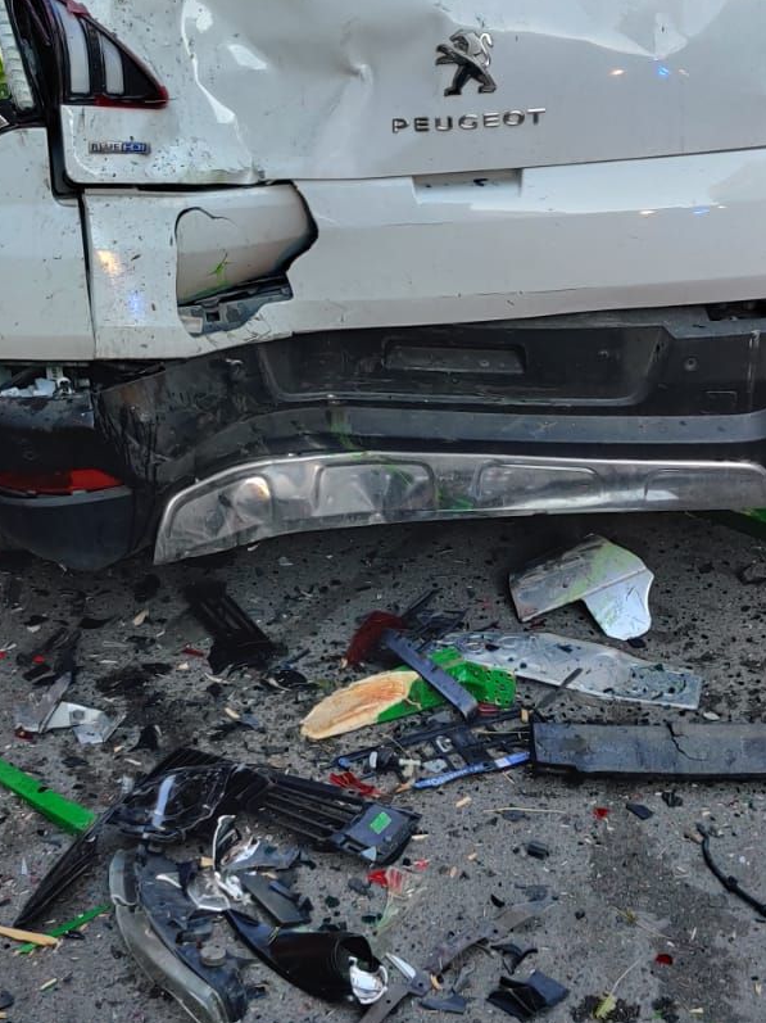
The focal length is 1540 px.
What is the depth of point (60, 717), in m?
3.205
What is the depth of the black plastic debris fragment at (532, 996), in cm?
241.8
